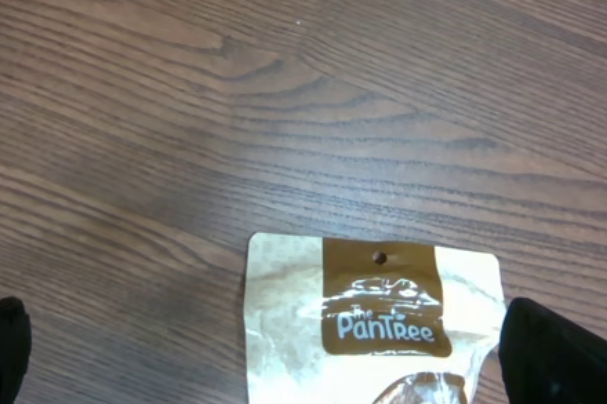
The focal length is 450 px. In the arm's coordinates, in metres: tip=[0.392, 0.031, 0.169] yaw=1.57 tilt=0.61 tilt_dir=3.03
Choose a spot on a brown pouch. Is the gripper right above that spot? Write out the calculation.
Brown pouch: at (374, 315)
Going straight down, the gripper lands at: (234, 264)
Gap right in the image ≈ 0.077 m
Gap up in the image ≈ -0.026 m
Image right, in the arm's axes = (cos(yaw), sin(yaw)) = (cos(1.57), sin(1.57)) = (0.001, 1.000)
Image up, in the arm's axes = (-sin(yaw), cos(yaw)) = (-1.000, 0.001)
Move = gap right × image right + gap up × image up = 0.077 × (0.001, 1.000) + (-0.026) × (-1.000, 0.001) = (0.026, 0.077) m
Goal = tip + move = (0.392, 0.031) + (0.026, 0.077) = (0.418, 0.108) m
Length of the move = √(0.026² + 0.077²) = 0.081 m
Lined up (within 0.02 m)? 0.081 ≥ 0.02, so no
